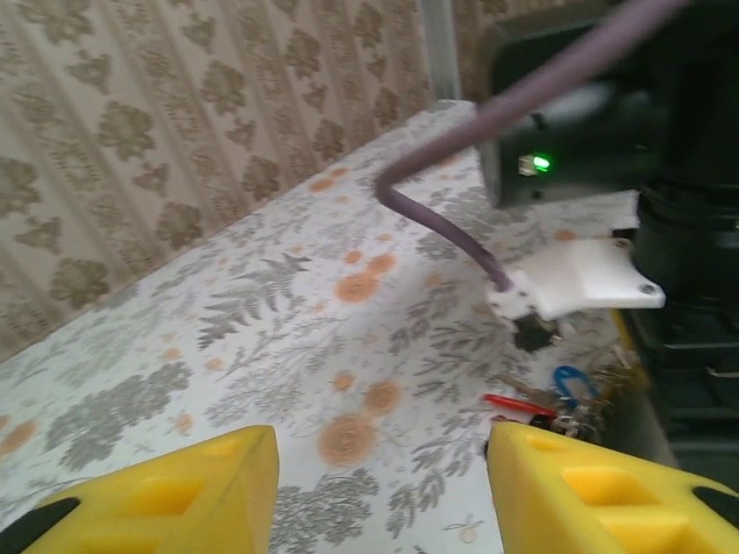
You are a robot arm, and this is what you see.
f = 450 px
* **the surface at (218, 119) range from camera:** 24.5in
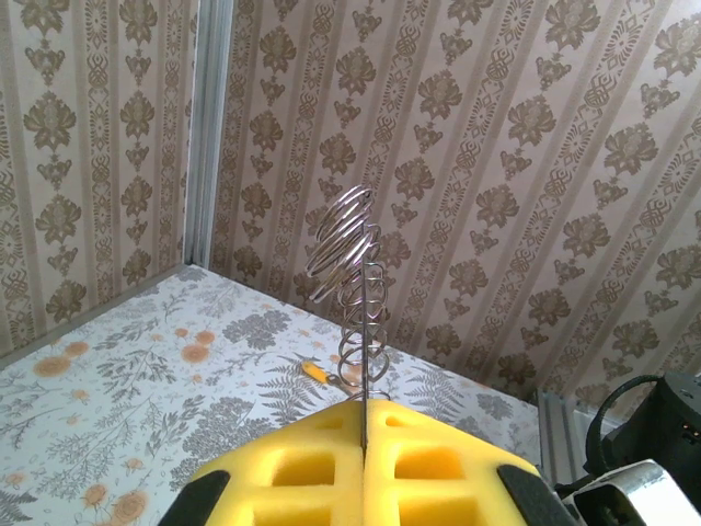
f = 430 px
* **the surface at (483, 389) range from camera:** 28.9in
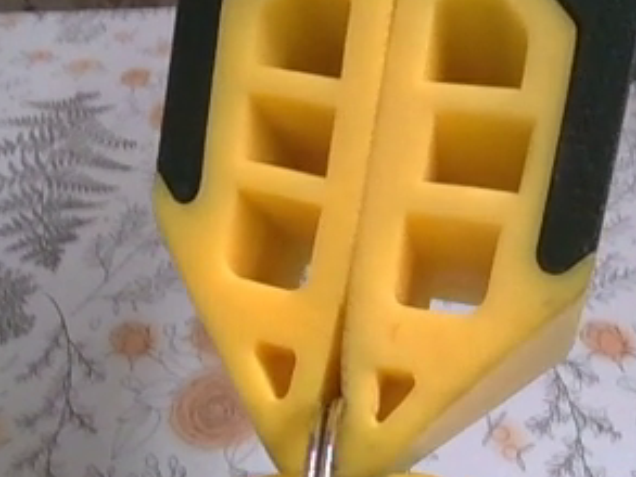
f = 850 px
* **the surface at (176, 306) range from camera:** 15.2in
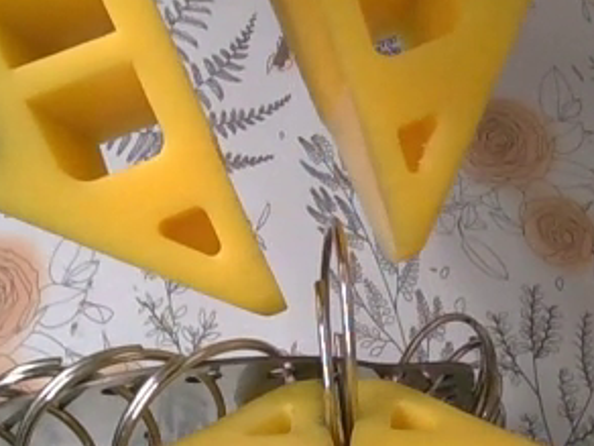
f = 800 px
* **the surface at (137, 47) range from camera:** 3.0in
